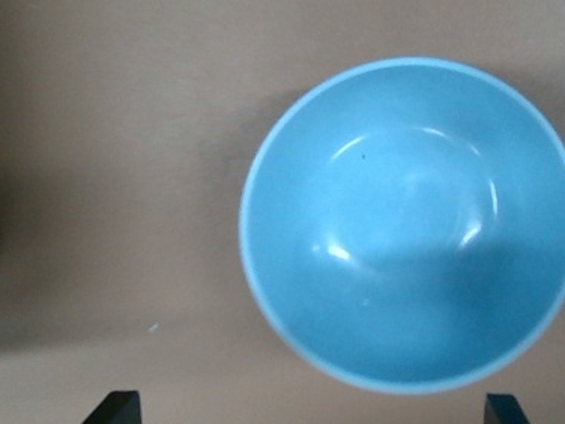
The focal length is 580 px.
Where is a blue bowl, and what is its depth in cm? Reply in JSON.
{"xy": [412, 200], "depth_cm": 27.5}
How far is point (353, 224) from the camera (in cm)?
27.7
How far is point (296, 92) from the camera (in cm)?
27.7
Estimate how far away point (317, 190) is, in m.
0.268
